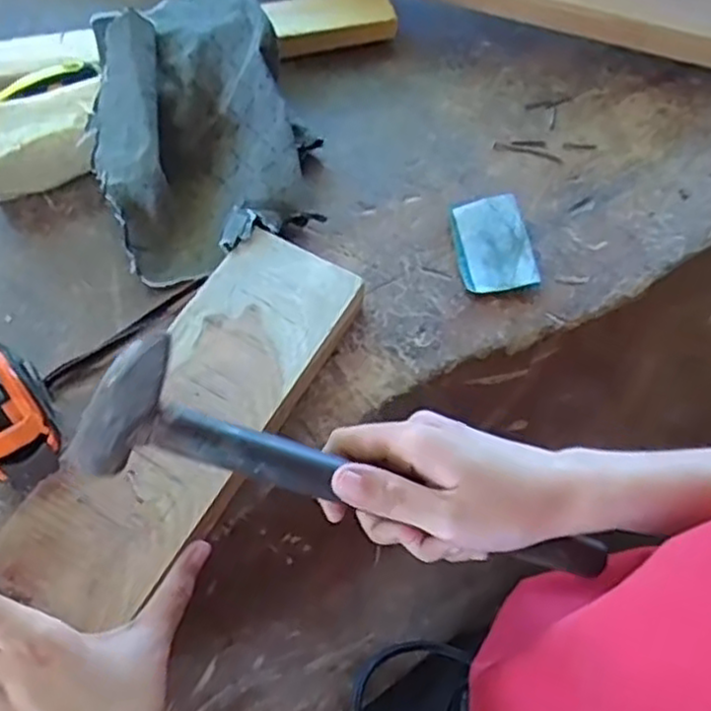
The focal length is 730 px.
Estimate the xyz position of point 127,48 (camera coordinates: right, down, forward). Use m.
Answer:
(-0.144, -0.193, 0.466)

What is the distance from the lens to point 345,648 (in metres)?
0.45

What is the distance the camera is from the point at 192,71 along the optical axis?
48.0cm

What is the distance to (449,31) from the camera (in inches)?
22.98

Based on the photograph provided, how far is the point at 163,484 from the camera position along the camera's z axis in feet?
1.19

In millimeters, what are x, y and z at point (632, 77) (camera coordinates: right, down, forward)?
(215, -215, 570)

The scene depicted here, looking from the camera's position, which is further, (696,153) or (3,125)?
(696,153)

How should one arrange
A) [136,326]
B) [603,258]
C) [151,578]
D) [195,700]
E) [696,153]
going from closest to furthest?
[151,578] < [195,700] < [136,326] < [603,258] < [696,153]

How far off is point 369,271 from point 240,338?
4.14 inches

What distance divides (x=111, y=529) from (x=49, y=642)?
6.4 centimetres

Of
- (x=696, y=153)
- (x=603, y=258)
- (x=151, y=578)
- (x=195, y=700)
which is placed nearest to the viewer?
(x=151, y=578)

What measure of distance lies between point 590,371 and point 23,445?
1.121 feet

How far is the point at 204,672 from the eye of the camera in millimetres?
386

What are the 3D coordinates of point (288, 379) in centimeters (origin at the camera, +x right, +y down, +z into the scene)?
(-3.7, 1.3, 40.0)

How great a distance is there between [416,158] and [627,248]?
157mm

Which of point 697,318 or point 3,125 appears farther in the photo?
point 697,318

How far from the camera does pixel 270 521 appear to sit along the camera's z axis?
39.0 cm

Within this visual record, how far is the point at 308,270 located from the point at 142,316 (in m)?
0.10

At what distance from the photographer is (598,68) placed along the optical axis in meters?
0.57

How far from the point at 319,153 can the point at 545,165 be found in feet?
0.53

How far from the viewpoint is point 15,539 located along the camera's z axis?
0.35 m

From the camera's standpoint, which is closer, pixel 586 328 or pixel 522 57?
pixel 586 328

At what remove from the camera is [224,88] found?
0.48 m
